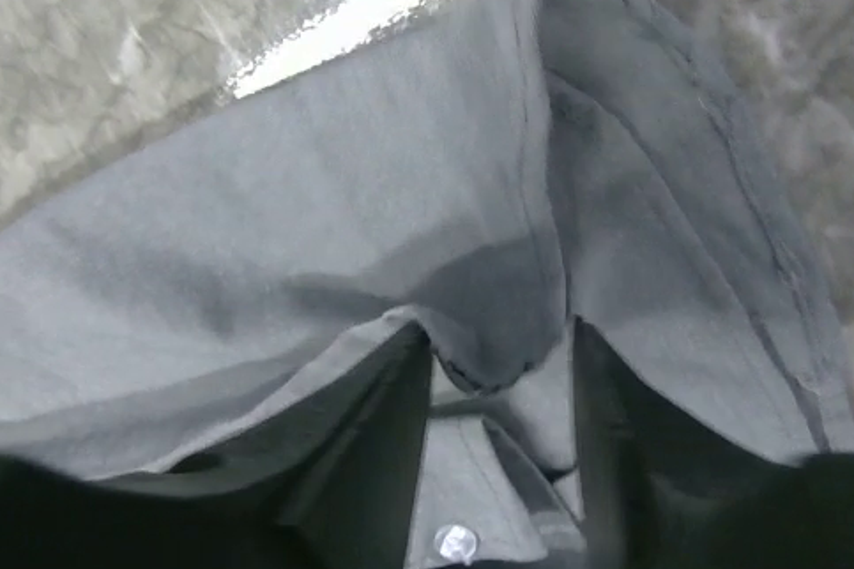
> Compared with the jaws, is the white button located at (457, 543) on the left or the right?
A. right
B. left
B.
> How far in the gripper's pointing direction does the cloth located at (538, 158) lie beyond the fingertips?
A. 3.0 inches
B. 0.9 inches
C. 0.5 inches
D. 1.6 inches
B.
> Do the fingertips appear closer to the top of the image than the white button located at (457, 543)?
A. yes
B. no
A.
